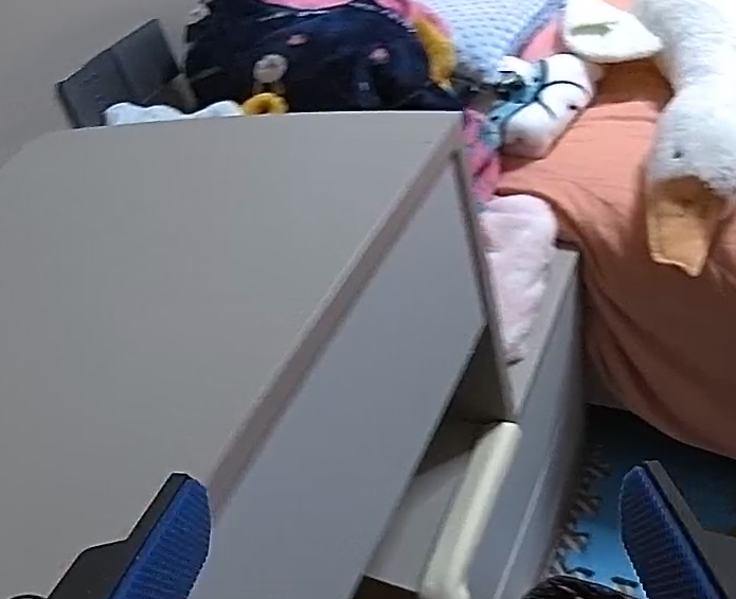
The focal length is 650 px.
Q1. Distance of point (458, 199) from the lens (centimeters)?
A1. Somewhere near 41.6 cm.

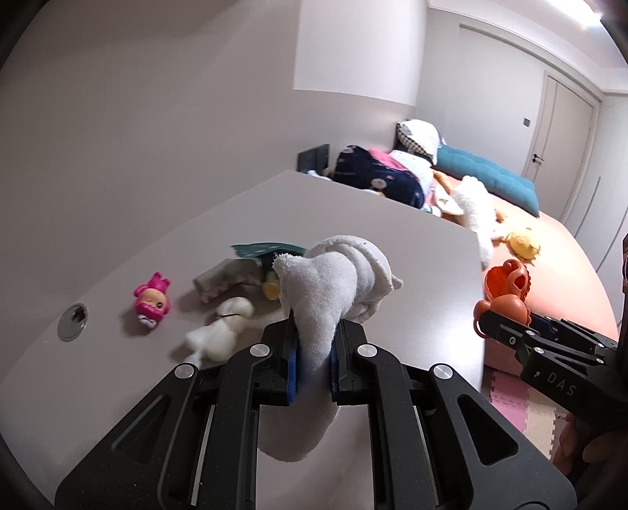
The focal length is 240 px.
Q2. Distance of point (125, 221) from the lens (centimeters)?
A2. Somewhere near 27.1 cm.

